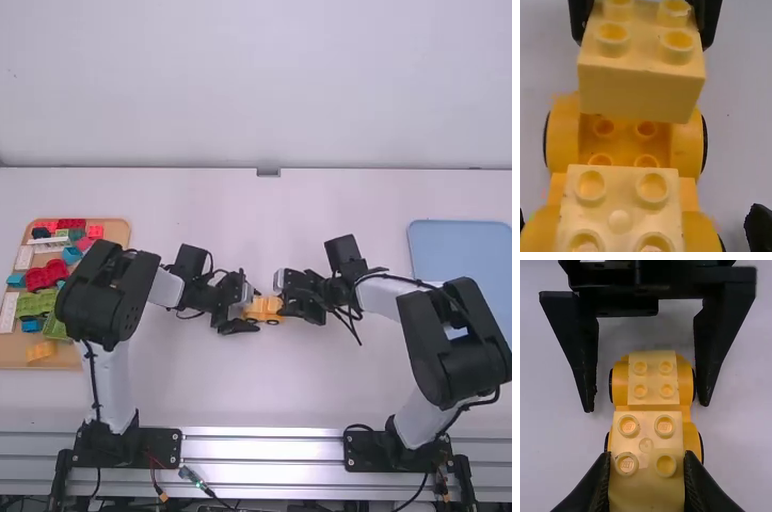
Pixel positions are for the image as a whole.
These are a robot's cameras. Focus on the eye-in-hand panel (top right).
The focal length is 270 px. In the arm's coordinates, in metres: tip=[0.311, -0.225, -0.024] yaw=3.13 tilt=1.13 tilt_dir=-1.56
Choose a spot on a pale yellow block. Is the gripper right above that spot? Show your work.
Pale yellow block: at (620, 221)
Where the gripper would land: (630, 221)
Error right in the picture: about -0.002 m
Error up in the picture: about -0.008 m
Picture right, in the arm's axes = (cos(yaw), sin(yaw)) = (cos(3.13), sin(3.13)) = (-1.000, 0.012)
Picture up, in the arm's axes = (-sin(yaw), cos(yaw)) = (-0.012, -1.000)
Move = error right * picture right + error up * picture up = -0.002 * (-1.000, 0.012) + (-0.008) * (-0.012, -1.000) = (0.002, 0.008) m
Target = tip + move = (0.311, -0.225) + (0.002, 0.008) = (0.313, -0.217) m
Length of the move = sqrt(0.002^2 + 0.008^2) = 0.008 m
Lined up (within 0.02 m)? 0.008 < 0.02, so yes
